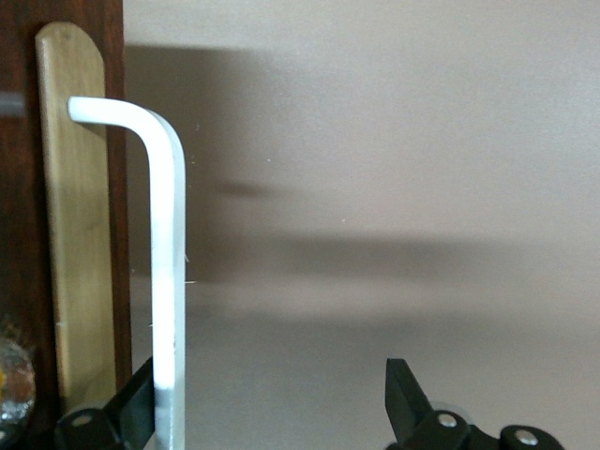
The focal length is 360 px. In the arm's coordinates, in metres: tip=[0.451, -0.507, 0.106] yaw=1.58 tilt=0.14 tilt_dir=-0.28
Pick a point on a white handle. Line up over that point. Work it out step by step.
White handle: at (155, 131)
Spot straight below the gripper: (294, 278)
Offset right in the image ≈ -0.032 m
Offset up in the image ≈ 0.102 m
Image right, in the arm's axes = (cos(yaw), sin(yaw)) = (cos(1.58), sin(1.58)) = (-0.009, 1.000)
Image up, in the arm's axes = (-sin(yaw), cos(yaw)) = (-1.000, -0.009)
Move = offset right * image right + offset up * image up = -0.032 * (-0.009, 1.000) + 0.102 * (-1.000, -0.009) = (-0.102, -0.033) m
New position = tip + move = (0.451, -0.507) + (-0.102, -0.033) = (0.349, -0.540) m
Distance to move = sqrt((-0.102)^2 + (-0.033)^2) = 0.107 m
Lined up to begin with (within 0.02 m)? 0.107 >= 0.02, so no
